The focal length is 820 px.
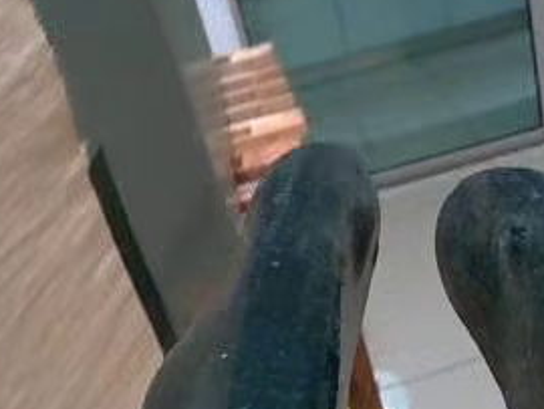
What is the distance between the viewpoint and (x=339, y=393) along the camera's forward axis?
0.207 feet

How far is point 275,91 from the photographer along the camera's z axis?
31.33 inches

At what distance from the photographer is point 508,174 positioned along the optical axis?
0.09 metres

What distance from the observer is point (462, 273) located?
0.311 ft

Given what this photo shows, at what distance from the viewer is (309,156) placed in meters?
0.09

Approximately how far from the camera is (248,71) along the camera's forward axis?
83.9cm
